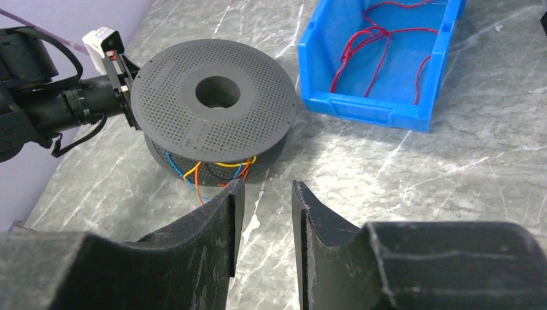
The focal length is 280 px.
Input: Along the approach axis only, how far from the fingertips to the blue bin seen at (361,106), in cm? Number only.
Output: 16.8
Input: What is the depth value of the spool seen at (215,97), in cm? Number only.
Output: 37.7
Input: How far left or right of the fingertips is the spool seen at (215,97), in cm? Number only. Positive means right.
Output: -8.0
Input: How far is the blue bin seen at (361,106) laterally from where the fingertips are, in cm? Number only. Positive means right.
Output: +10.1
